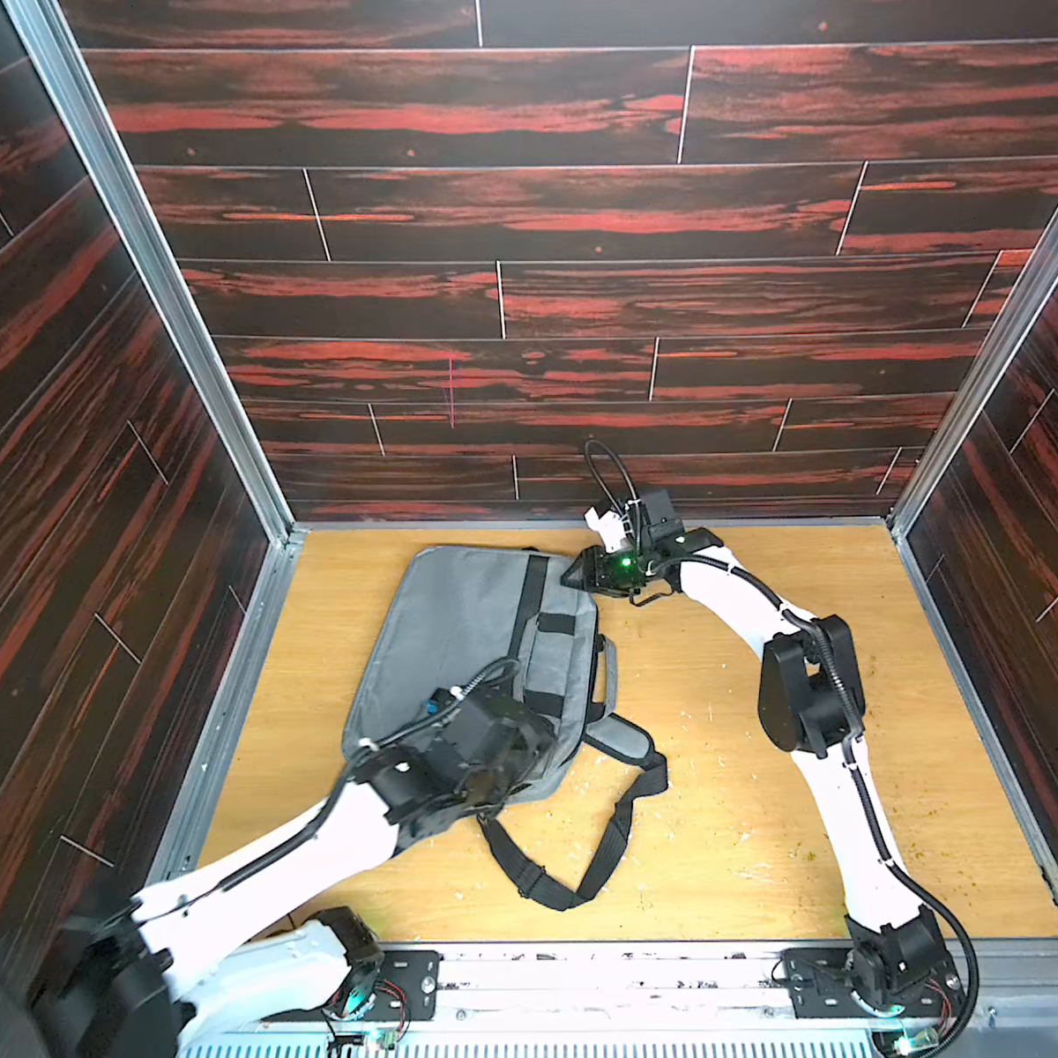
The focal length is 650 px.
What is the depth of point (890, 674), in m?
1.013
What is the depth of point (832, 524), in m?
1.253
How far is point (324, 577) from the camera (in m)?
1.139
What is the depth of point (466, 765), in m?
0.598
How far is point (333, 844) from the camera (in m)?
0.502
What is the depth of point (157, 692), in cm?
90.0
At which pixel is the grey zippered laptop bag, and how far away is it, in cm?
(426, 614), 103.2 cm
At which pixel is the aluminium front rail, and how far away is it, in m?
(531, 1000), 0.751 m
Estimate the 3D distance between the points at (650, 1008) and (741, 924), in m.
0.151
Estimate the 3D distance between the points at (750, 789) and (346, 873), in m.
0.586
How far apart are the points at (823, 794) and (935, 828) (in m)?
0.328
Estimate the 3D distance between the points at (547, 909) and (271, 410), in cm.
86.7
